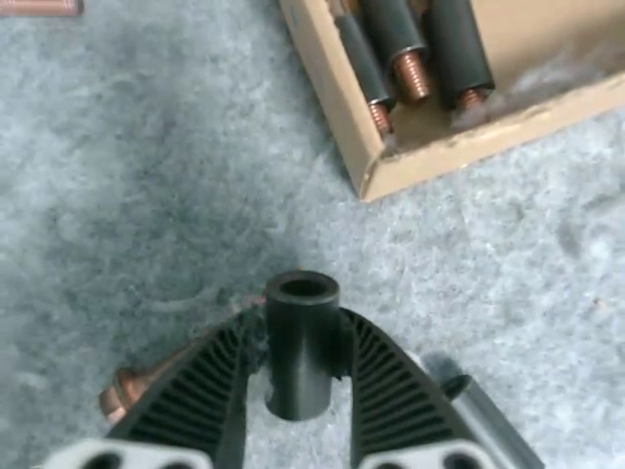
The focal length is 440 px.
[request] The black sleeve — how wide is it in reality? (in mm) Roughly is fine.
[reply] Somewhere near 21mm.
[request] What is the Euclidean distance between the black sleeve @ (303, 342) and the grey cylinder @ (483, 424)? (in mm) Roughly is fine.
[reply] I get 67mm.
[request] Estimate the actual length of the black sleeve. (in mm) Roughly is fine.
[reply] close to 39mm
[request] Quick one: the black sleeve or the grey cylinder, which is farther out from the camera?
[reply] The grey cylinder, I'd say.
